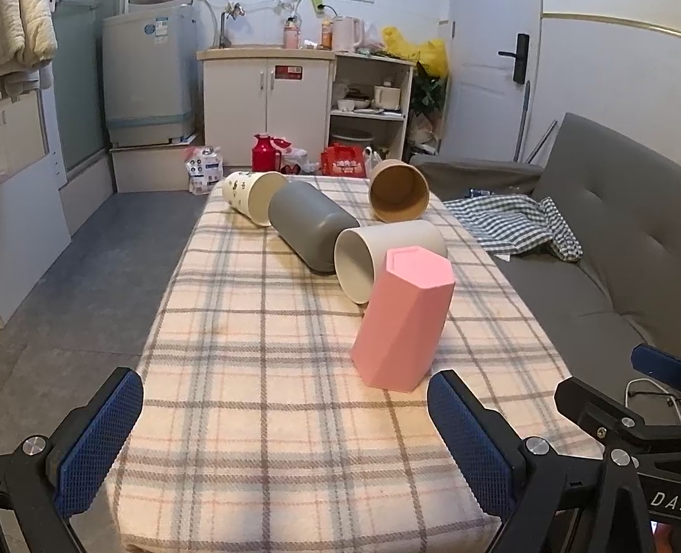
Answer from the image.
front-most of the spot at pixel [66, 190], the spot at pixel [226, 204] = The spot at pixel [226, 204].
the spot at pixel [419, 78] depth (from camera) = 1.9 m.
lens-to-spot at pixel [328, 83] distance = 1.7 m.
